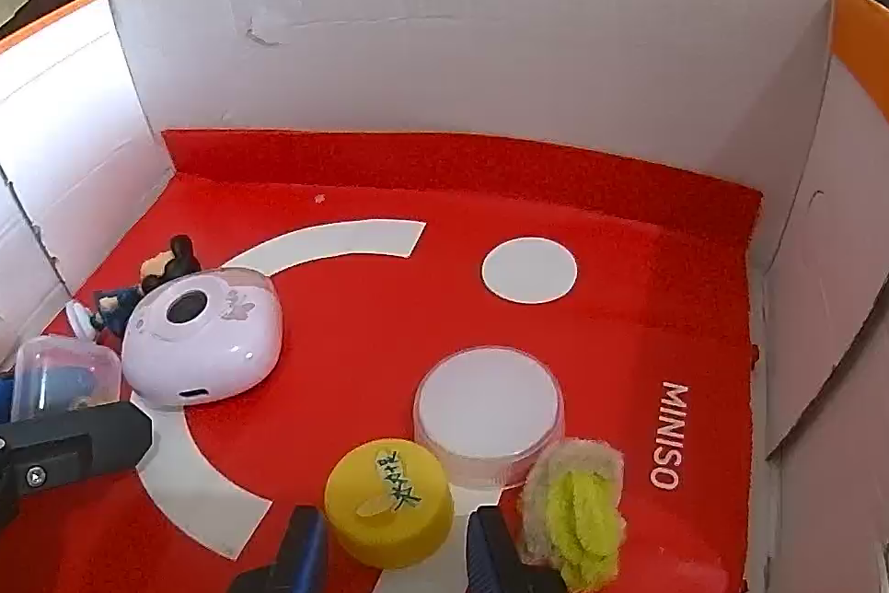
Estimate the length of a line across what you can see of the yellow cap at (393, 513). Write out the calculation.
Physical size: about 3.1 cm
Edge pixels: (363, 443), (415, 564)
Size in pixels = sqrt((415 - 363)^2 + (564 - 443)^2) = 132 px
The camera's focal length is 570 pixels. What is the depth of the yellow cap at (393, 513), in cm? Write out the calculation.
Depth = focal length * physical size / size in pixels = 570 * 3.1 / 132 = 13.4 cm
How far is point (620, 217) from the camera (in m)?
0.189
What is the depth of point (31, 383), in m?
0.135
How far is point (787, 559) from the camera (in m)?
0.106
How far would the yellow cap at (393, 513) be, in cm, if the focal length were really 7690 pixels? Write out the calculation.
Depth = focal length * physical size / size in pixels = 7690 * 3.1 / 132 = 180.6 cm
